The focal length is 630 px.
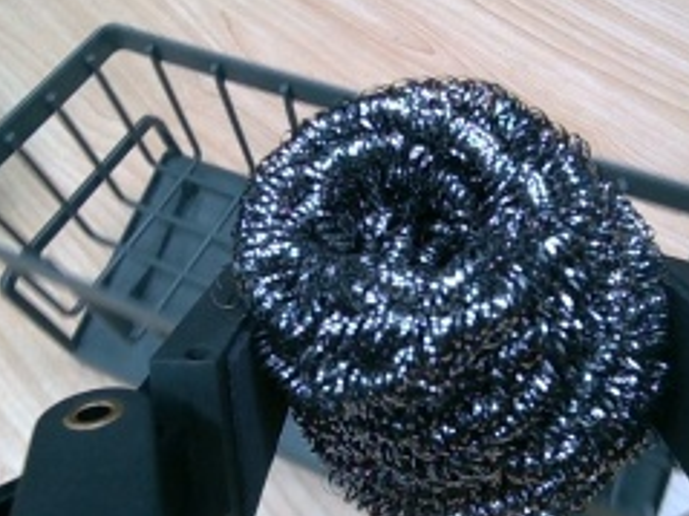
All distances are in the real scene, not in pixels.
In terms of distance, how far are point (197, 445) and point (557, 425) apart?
41 millimetres

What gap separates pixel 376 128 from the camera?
0.078m

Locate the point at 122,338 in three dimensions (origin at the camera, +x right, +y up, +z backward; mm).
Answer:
(-86, -32, -257)

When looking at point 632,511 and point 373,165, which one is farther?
point 632,511

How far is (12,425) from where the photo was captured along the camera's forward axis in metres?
0.264

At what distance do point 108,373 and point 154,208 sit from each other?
2.67 inches

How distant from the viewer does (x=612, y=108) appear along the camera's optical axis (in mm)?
314

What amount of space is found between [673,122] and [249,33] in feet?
0.805

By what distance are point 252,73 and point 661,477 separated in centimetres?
18.5

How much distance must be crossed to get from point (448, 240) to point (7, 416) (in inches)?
9.92

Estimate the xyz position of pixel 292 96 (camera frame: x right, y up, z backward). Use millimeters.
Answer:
(-16, 52, -206)

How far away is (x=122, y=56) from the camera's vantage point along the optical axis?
1.266ft

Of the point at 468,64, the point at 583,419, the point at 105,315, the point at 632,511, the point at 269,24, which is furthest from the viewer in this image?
the point at 269,24

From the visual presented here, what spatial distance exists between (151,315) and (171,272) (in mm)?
74

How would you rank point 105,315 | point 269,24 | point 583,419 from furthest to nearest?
point 269,24, point 105,315, point 583,419

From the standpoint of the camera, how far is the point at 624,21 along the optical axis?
350mm

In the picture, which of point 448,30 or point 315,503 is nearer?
point 315,503

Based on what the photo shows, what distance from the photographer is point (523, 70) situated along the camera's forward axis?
13.30 inches

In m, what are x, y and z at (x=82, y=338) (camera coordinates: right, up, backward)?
(-0.104, -0.033, -0.264)

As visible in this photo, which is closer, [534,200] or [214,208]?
[534,200]

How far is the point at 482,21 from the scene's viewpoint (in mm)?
365

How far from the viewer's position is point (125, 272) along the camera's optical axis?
263 millimetres

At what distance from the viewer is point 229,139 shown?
0.338 meters
